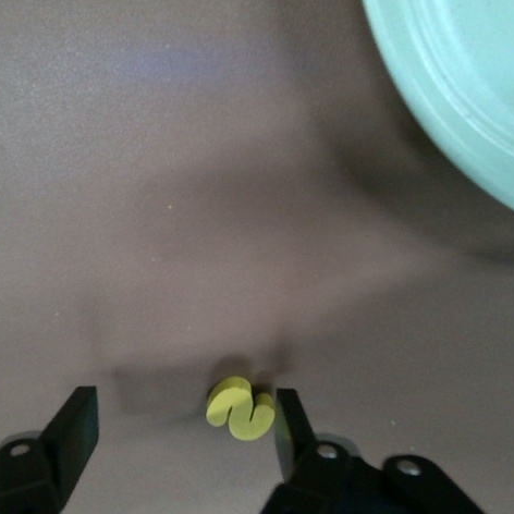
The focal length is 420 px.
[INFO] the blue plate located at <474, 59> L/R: Right.
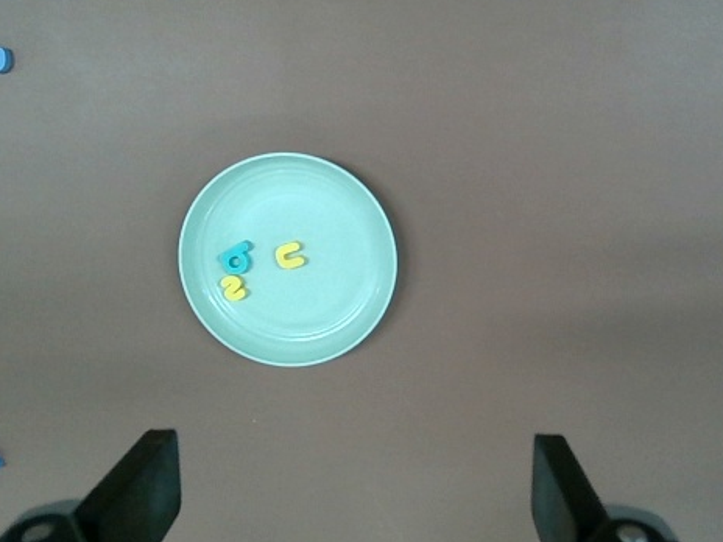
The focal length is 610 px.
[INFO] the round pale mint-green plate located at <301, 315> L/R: Left.
